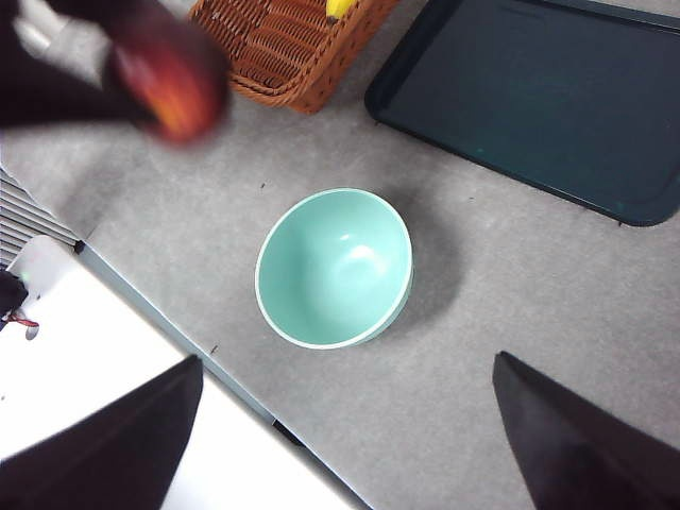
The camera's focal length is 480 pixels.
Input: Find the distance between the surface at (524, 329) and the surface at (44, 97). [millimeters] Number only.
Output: 297
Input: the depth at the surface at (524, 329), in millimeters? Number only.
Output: 327
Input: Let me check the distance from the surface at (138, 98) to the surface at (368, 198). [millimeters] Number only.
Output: 198
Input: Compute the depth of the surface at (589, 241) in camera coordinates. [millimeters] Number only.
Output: 332
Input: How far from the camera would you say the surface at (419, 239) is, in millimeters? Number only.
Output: 381
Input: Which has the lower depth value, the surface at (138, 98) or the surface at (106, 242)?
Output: surface at (138, 98)
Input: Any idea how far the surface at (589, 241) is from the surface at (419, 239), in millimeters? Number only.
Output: 120
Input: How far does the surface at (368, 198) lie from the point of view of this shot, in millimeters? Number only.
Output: 356
